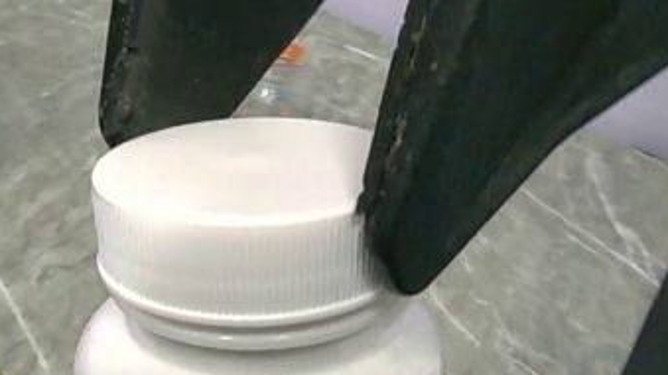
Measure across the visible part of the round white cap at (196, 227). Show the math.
Real size ≈ 2.9 cm
Edges: (98, 236), (355, 213)
Apparent size = sqrt((355 - 98)^2 + (236 - 213)^2) = 258 px
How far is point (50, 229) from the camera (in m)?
0.463
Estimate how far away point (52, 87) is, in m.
0.561
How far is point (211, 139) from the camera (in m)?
0.099
